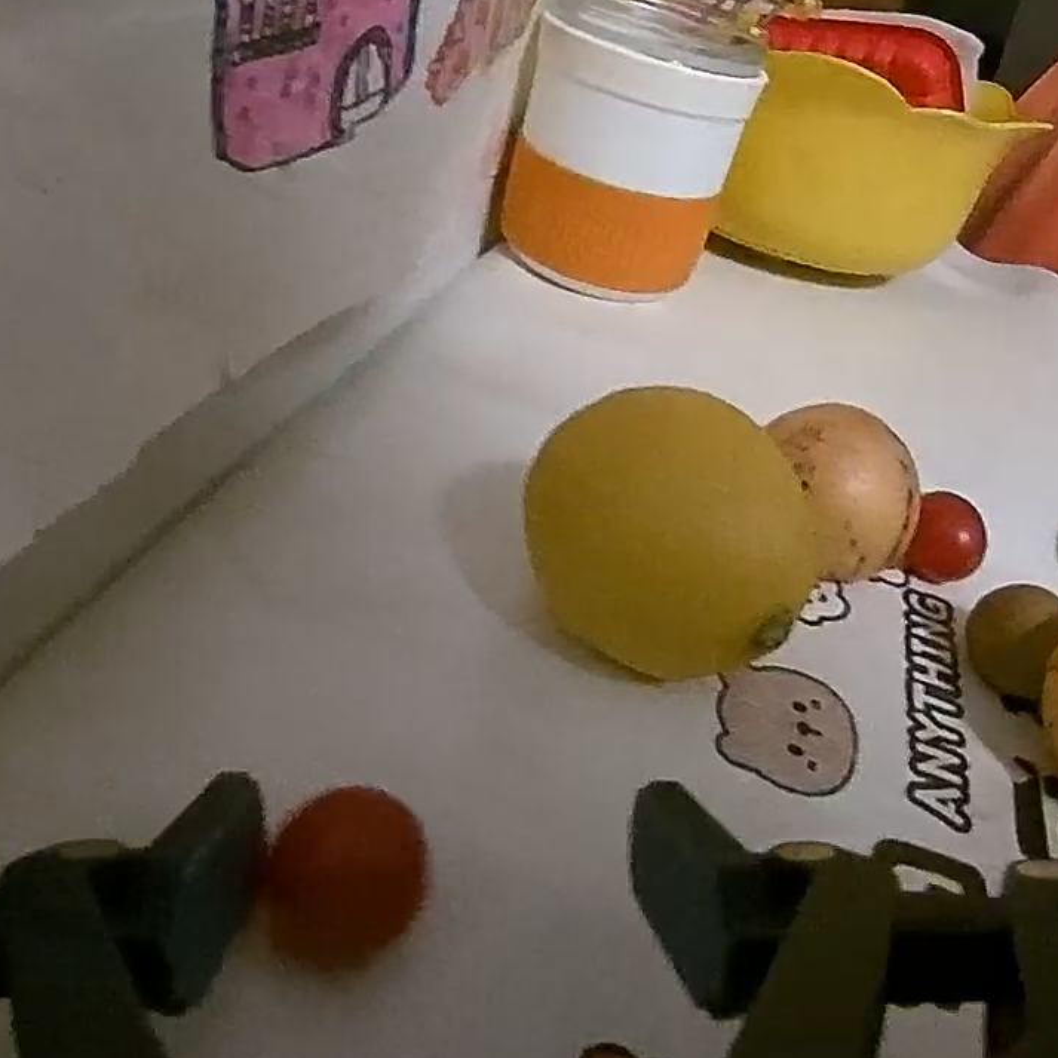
**If this photo were flipped top-to-bottom, would the red cherry tomato @ (951, 536) appear to the left or right of the lemon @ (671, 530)?**
right

**To pan the camera from the red cherry tomato @ (951, 536) toward the lemon, which way should it turn, left or right?**
left

